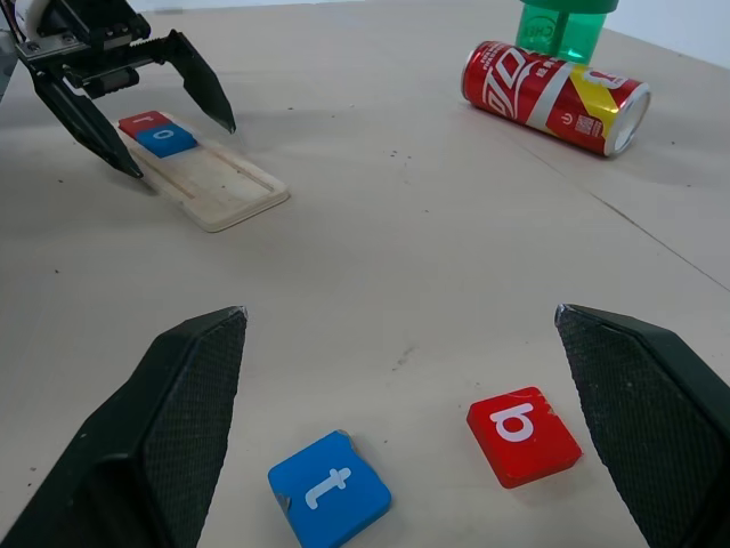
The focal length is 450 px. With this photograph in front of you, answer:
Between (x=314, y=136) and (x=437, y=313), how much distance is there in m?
0.20

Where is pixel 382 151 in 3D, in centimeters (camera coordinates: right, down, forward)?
(1.8, -9.2, 33.9)

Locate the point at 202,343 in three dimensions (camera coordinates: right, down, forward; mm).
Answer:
(-26, 12, 75)

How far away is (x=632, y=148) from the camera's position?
1.169ft

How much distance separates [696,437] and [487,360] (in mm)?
133

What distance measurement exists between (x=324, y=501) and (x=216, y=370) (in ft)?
0.26

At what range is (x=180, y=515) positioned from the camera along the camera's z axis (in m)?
0.07

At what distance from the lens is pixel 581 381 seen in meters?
0.09

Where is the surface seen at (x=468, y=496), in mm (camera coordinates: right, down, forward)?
(36, 74, 149)

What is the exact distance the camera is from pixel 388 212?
27.6 cm

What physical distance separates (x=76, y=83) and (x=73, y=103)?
2.2 cm

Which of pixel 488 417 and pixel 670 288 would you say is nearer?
pixel 488 417

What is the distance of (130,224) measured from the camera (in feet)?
0.86

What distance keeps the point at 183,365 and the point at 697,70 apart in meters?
0.69

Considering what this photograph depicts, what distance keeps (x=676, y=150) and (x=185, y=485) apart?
1.387 feet

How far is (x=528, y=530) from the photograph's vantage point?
14.1cm

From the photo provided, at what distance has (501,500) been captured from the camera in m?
0.15

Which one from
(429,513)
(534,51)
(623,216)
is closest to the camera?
(429,513)

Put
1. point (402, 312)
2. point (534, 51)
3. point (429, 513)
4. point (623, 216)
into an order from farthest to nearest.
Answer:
point (534, 51)
point (623, 216)
point (402, 312)
point (429, 513)

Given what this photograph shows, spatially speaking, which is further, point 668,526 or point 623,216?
point 623,216

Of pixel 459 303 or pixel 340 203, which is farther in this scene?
pixel 340 203

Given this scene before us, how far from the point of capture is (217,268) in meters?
0.23

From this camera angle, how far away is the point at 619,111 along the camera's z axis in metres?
0.32
